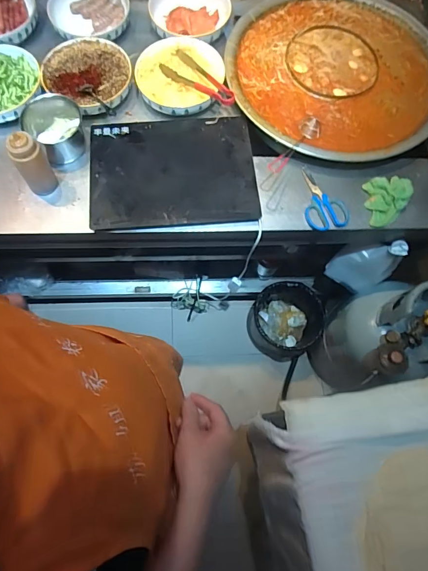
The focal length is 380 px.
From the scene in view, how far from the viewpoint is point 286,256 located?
1285 mm

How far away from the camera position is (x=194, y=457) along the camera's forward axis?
1.504 ft

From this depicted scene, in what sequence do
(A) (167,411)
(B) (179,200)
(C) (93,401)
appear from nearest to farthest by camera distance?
(C) (93,401) → (A) (167,411) → (B) (179,200)

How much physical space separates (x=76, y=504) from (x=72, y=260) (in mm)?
1039

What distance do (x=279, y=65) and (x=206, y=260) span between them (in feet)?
1.949

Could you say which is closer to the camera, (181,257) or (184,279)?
(181,257)

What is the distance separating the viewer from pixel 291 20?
106.0 cm

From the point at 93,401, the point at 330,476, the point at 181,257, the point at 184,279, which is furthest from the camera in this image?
the point at 184,279

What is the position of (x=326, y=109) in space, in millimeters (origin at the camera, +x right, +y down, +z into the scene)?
(285, -452, 973)

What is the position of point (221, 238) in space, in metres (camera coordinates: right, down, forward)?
(0.016, -0.118, 0.941)

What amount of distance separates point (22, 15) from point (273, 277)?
1.162 meters

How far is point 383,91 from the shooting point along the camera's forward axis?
3.301 ft

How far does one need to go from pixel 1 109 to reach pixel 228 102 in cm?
57.4

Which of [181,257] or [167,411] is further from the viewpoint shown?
[181,257]

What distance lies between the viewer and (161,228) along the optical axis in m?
0.875

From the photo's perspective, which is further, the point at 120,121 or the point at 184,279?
the point at 184,279

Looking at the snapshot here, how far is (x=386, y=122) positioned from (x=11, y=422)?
1049 mm

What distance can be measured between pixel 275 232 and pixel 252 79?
1.398ft

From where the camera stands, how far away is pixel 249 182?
3.017 ft

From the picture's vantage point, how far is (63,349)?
1.168 ft

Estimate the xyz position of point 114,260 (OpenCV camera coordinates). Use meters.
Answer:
(-0.327, -0.083, 1.216)

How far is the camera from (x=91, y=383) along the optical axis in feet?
1.164

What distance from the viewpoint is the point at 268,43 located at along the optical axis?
1024mm
